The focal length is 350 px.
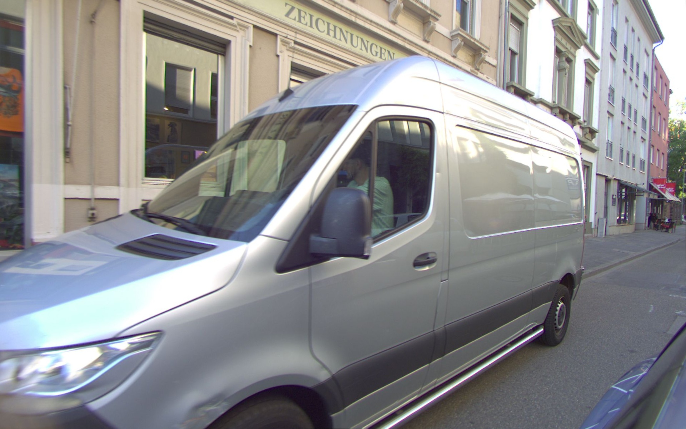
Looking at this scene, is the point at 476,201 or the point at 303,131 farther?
the point at 476,201

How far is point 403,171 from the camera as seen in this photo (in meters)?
2.32

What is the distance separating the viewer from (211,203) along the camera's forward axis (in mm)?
1861

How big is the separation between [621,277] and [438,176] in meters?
8.71

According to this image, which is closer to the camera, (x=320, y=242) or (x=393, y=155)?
(x=393, y=155)

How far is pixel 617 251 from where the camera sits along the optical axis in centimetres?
1248

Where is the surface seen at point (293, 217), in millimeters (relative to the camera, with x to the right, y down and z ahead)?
(-210, 34, 1666)

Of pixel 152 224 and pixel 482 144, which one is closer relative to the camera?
pixel 152 224

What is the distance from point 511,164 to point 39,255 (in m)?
3.24

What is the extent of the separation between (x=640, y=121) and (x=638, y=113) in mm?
929

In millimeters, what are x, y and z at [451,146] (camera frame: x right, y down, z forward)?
(761, -417, 2394)

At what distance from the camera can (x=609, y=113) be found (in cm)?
1848

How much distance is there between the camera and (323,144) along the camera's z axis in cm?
170

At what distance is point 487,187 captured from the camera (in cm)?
273

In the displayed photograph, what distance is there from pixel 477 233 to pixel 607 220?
19.8m

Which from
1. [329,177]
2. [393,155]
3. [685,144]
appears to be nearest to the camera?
[329,177]

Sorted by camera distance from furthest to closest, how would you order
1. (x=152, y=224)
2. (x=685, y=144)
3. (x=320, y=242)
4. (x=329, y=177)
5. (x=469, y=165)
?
(x=685, y=144) → (x=320, y=242) → (x=469, y=165) → (x=152, y=224) → (x=329, y=177)

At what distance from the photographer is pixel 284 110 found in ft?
7.42

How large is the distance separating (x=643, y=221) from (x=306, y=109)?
111 ft

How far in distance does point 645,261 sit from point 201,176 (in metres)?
13.4

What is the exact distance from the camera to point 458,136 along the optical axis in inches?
98.6

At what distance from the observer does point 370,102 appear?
6.16 feet

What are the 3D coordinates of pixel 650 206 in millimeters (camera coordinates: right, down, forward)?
(23361, -324, 26561)
